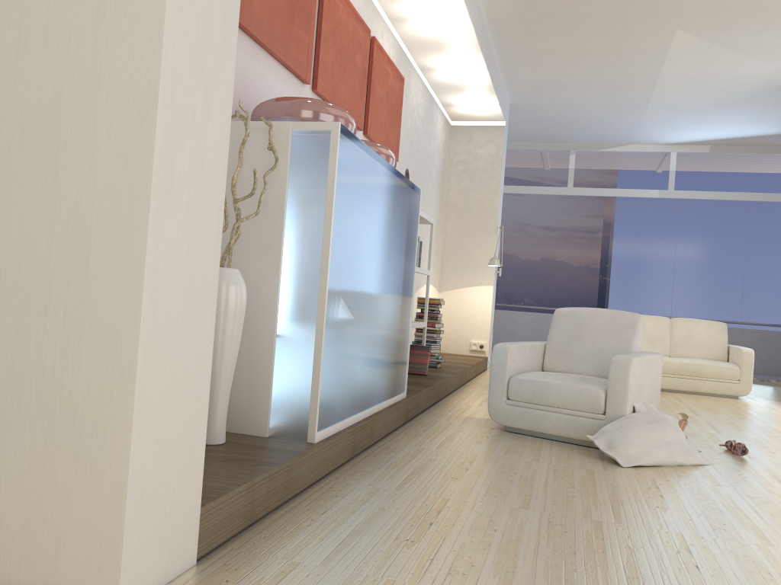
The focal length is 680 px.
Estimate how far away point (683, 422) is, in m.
4.760
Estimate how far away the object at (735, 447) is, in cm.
430.6
